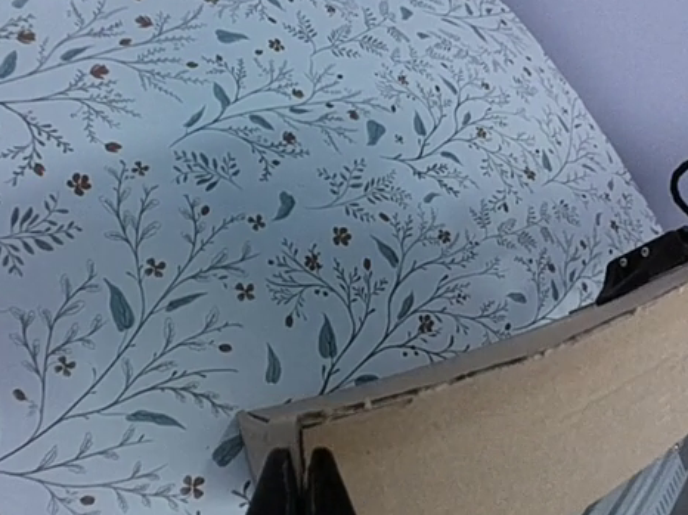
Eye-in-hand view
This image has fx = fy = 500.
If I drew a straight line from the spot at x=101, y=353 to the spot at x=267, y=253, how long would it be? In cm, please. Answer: 13.6 centimeters
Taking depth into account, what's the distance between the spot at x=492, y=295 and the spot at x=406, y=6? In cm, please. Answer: 37.9 centimeters
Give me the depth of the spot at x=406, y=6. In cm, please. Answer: 57.9 centimeters
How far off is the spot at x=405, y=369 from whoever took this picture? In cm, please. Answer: 36.8 centimeters
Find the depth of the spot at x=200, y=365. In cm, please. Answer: 30.1 centimeters
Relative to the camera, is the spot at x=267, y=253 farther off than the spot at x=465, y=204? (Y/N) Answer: N
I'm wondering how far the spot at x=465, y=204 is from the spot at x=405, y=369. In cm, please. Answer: 18.3 centimeters
